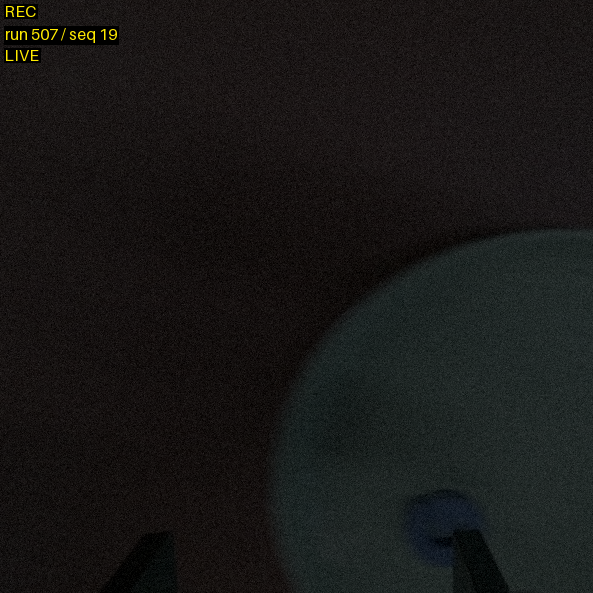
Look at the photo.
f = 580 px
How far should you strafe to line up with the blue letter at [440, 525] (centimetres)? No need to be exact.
right by 5 cm
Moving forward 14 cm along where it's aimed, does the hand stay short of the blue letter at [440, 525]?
no
